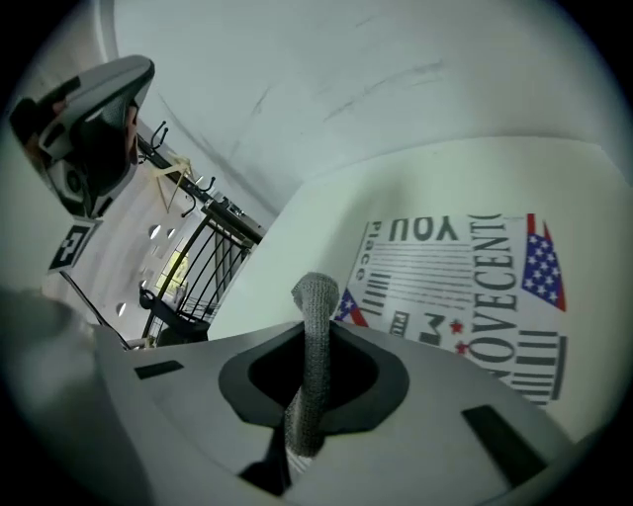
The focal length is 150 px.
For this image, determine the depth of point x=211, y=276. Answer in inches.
~98.9 inches
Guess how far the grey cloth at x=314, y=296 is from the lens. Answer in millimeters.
~98 millimeters
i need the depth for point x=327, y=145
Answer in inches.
~13.7 inches
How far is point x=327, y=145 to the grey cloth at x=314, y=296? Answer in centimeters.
~39.6 centimeters
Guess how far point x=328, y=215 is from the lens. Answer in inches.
~11.4 inches
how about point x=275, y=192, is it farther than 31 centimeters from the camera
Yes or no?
yes
